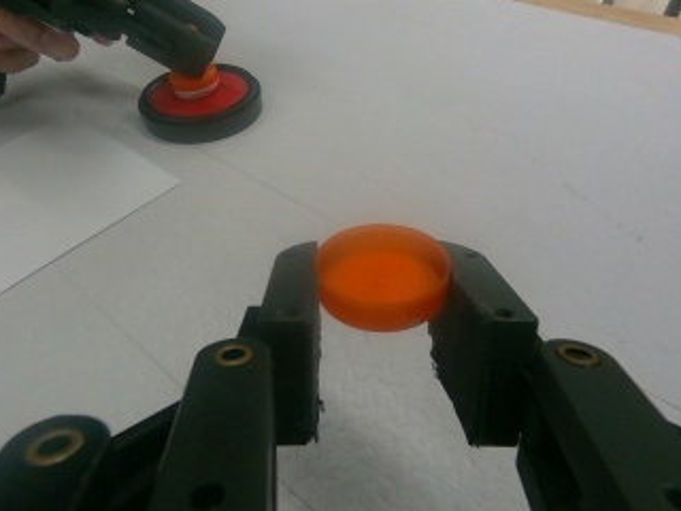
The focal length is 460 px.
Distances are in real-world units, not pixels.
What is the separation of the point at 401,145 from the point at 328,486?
0.562ft

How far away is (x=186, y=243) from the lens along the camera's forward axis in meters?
0.198

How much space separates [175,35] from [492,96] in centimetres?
18.1

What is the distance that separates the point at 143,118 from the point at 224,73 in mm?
57

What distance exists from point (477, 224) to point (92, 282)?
0.535 ft

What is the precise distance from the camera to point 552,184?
221 millimetres

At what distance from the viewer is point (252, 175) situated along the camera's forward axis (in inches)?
9.00

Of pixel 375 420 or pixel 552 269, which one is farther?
pixel 552 269

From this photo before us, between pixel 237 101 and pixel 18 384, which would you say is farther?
pixel 237 101

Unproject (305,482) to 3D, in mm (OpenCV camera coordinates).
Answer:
(-10, 66, 133)

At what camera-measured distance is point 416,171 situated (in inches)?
9.03

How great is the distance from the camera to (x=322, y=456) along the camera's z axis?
138 millimetres

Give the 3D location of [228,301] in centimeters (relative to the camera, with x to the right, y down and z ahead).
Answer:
(-4.3, 1.8, 17.7)

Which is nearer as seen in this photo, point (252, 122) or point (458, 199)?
point (458, 199)

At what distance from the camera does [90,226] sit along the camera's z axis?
20.6 centimetres

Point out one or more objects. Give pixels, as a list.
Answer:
- orange cap (381, 275)

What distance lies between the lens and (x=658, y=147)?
0.240m

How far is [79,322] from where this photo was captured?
0.171 metres
